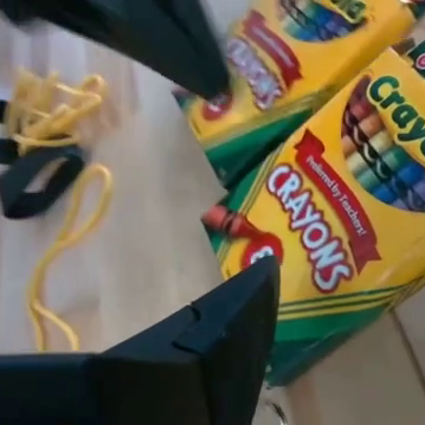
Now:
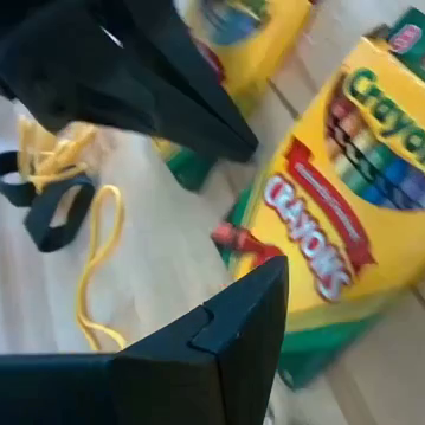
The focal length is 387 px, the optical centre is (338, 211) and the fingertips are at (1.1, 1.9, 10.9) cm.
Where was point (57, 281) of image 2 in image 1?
[16, 250]
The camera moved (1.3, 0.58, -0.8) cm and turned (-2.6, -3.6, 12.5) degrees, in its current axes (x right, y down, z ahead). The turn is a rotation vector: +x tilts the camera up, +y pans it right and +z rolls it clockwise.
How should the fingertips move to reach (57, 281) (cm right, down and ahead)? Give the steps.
Match in image 1: (16, 250)
Lens distortion: small
Corrected for the turn = (16, 250) rotated by (2.6, 3.6, -12.5) degrees = (70, 293)
Disparity in x = 70 - 57 = 13 px
Pixels from centre = 70 - 338 = -268 px
Depth = (focal length · move right - pixels from centre · move ahead) / disparity = (387 · 1.3 - (-268) · (-0.8)) / 13 = (503.1 - 214.4) / 13 = 288.7 / 13 = 22.2 cm
Right of the camera ≈ -16.4 cm
Down from the camera ≈ 4.1 cm
Offset = (right, down, depth) - fingertips = (-16.4, 4.1, 22.2) - (1.1, 1.9, 10.9) = (-17.5, 2.2, 11.3) cm
Between the fingers? no
